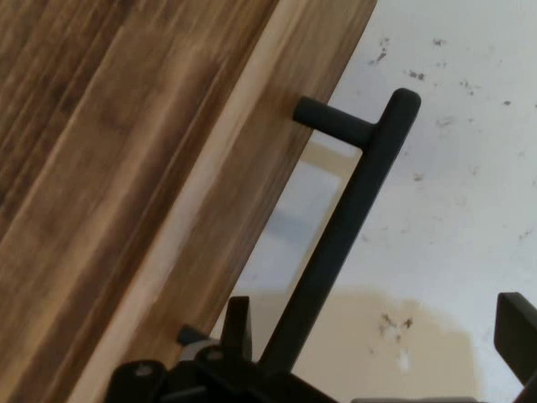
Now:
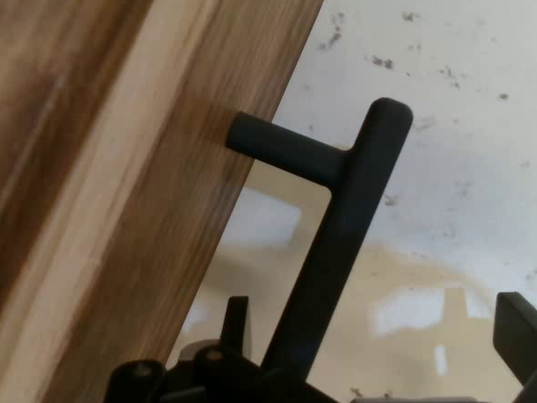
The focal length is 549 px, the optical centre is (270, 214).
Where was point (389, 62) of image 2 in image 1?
[421, 75]
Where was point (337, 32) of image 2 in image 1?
[383, 52]
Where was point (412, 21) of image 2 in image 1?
[440, 45]
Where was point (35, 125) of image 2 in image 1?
[205, 93]
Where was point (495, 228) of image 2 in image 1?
[496, 200]
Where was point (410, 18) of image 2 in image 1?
[439, 43]
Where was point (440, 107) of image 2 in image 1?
[459, 109]
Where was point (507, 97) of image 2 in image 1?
[510, 103]
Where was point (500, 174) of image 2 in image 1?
[501, 160]
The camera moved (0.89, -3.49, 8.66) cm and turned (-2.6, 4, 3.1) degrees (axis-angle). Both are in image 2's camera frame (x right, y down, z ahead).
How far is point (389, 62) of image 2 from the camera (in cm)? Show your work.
In image 1: (421, 75)
Lens distortion: small
Corrected for the turn = (421, 75) rotated by (2.6, -4, -3.1) degrees = (374, 44)
Parallax in y = 44 - 62 = -18 px
Pixels from centre = 44 - 214 = -170 px
Depth = (focal length · move down - pixels from centre · move ahead) / parallax = (549 · (-3.49) - (-170) · 8.66) / (-18) = (-1916.01 - (-1472.2)) / (-18) = -443.81 / (-18) = 24.7 cm
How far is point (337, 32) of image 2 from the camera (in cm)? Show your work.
In image 1: (383, 52)
Lens distortion: small
Corrected for the turn = (383, 52) rotated by (2.6, -4, -3.1) degrees = (335, 22)
Parallax in y = 22 - 32 = -10 px
Pixels from centre = 22 - 214 = -192 px
Depth = (focal length · move down - pixels from centre · move ahead) / parallax = (549 · (-3.49) - (-192) · 8.66) / (-10) = (-1916.01 - (-1662.72)) / (-10) = -253.29 / (-10) = 25.3 cm
